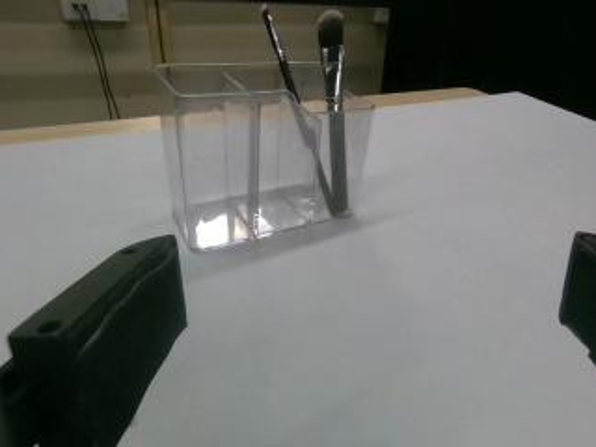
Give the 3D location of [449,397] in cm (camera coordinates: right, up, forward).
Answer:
(7.2, -8.3, 18.6)

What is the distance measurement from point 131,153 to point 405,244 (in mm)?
250

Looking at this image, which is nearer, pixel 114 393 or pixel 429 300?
pixel 114 393

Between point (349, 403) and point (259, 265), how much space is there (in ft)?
0.342

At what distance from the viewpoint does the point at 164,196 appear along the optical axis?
316mm

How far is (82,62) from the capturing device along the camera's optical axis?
1.283 metres

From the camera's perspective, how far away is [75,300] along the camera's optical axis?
2.63 inches

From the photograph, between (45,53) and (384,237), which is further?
(45,53)

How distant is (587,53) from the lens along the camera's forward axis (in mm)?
989

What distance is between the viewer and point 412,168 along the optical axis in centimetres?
38.7

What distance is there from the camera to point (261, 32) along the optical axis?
1541 millimetres

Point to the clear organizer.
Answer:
[263, 157]

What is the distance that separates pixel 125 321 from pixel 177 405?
0.127m

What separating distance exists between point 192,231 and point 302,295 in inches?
3.09

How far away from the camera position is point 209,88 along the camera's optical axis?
0.260m

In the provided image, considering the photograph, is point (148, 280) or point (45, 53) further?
point (45, 53)

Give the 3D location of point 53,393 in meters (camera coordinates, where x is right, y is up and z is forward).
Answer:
(-0.034, -0.024, 0.060)

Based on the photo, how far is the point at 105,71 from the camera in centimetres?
132.7
